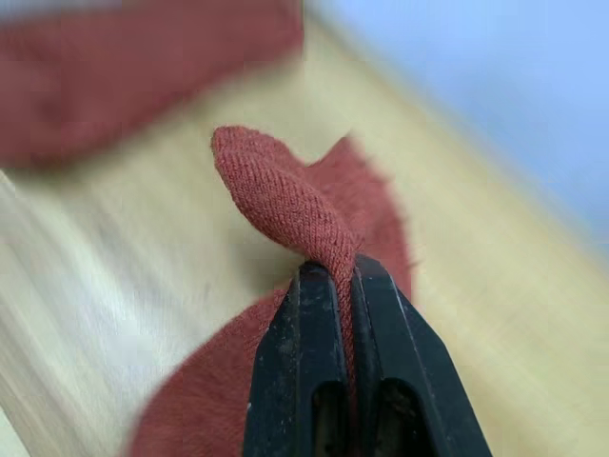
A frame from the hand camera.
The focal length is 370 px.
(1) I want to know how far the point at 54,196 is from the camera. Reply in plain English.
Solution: Estimated at 5.9 inches.
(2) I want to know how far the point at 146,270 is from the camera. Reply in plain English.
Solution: Estimated at 5.6 inches.
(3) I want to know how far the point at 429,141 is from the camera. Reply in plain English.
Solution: Estimated at 8.1 inches.
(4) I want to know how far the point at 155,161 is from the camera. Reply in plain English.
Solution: Estimated at 6.6 inches.
